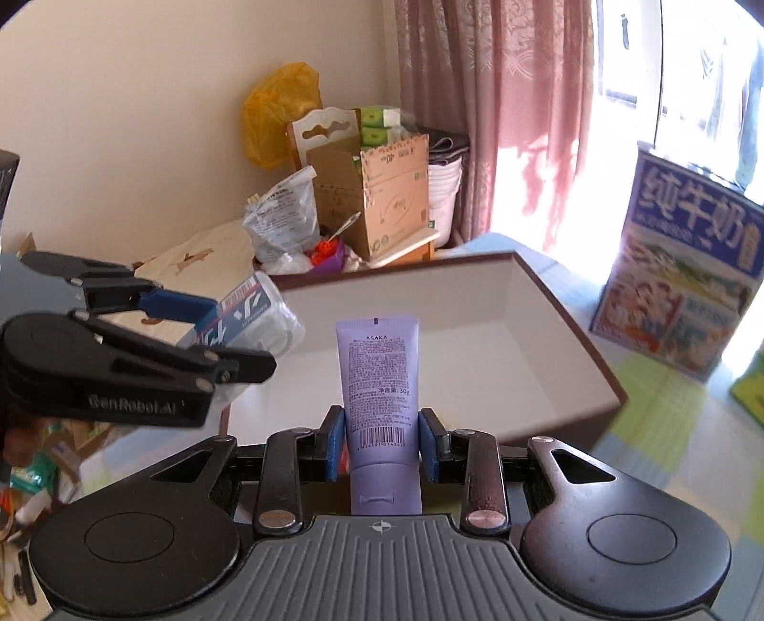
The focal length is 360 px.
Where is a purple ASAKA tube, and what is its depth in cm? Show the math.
Pixel: (380, 378)
Edges: (345, 416), (418, 415)
Size in pixels = sqrt((418 - 345)**2 + (416 - 415)**2) = 73 px
Physical size ~ 2.7 cm
Depth = focal length * physical size / size in pixels = 360 * 2.7 / 73 = 13.3 cm
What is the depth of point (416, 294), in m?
0.443
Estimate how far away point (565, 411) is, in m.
0.354
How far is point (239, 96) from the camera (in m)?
1.268
